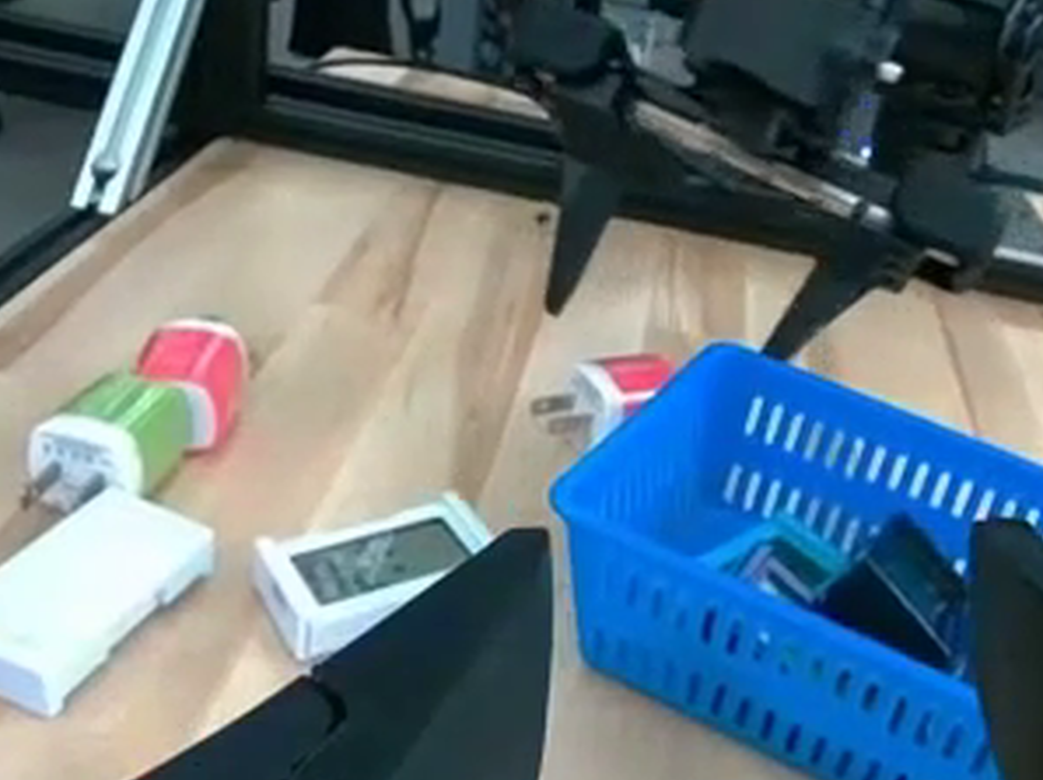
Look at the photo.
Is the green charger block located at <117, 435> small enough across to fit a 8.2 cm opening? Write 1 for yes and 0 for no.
1
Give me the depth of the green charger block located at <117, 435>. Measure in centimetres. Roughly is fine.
31
